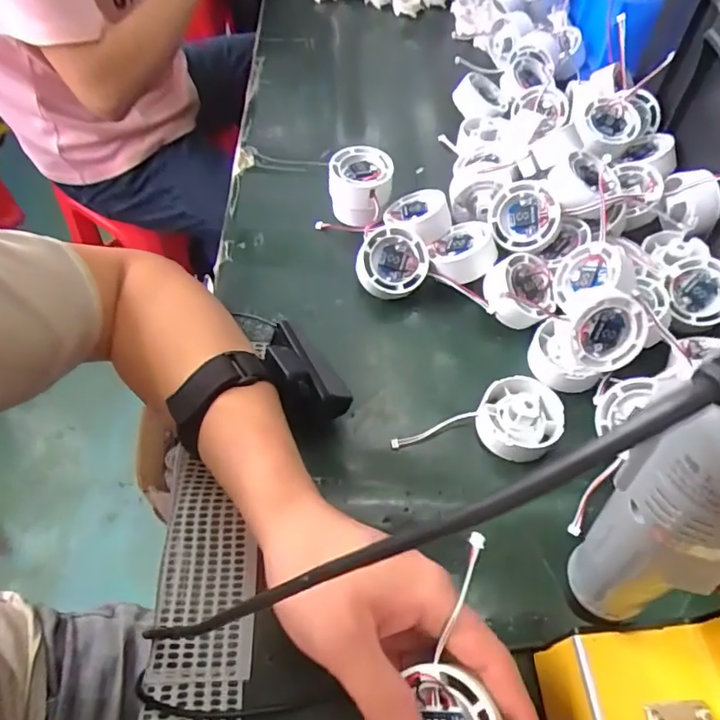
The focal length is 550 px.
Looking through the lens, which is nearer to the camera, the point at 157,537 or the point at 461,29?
the point at 461,29

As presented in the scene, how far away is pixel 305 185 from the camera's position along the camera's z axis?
0.522m

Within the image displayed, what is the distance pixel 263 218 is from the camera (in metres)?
0.487

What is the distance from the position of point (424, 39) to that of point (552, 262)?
43.5 centimetres

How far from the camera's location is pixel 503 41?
2.071 feet

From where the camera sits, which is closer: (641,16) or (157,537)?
(641,16)

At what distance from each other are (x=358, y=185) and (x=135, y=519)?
0.919 meters

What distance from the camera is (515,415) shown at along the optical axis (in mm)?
368

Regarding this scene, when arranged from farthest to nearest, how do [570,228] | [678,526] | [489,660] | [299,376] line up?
[570,228], [299,376], [489,660], [678,526]

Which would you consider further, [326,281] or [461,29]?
[461,29]

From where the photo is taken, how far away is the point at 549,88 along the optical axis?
543 mm

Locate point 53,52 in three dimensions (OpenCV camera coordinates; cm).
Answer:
(-34.2, -34.3, 61.8)

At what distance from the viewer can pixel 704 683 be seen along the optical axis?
9.07 inches

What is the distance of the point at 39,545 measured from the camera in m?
1.073

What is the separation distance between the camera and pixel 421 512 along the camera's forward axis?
0.356 meters

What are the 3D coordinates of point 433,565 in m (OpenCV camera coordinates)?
(0.033, 0.094, 0.253)

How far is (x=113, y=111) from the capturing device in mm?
670

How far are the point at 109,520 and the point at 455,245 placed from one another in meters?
0.966

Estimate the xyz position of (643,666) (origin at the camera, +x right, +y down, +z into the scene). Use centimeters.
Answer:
(12.1, 13.1, 23.7)

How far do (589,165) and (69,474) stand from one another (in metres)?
1.116

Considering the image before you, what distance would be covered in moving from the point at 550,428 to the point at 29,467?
1.133 m

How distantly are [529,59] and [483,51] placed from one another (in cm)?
10.3

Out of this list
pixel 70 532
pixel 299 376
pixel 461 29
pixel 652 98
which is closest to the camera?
pixel 299 376
